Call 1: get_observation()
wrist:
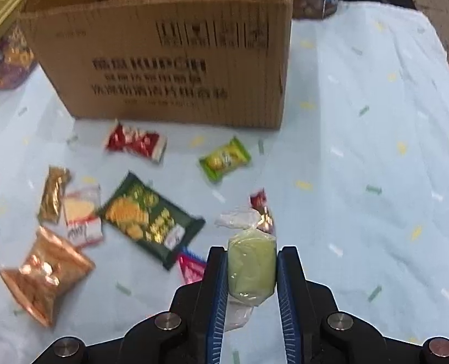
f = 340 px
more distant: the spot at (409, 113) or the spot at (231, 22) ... spot at (409, 113)
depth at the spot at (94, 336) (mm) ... 251
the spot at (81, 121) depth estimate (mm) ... 357
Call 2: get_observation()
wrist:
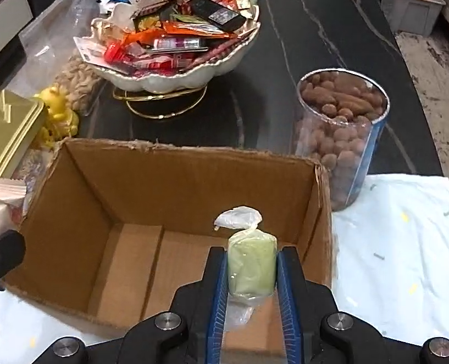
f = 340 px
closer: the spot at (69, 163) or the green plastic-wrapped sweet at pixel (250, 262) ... green plastic-wrapped sweet at pixel (250, 262)
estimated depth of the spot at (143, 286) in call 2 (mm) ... 346
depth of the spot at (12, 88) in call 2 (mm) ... 1322
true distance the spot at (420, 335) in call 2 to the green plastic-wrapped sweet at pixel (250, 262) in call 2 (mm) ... 299
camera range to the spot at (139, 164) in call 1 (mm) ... 324
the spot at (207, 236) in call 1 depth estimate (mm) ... 285
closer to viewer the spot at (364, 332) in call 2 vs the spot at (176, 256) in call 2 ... spot at (364, 332) in call 2
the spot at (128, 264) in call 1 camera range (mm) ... 279
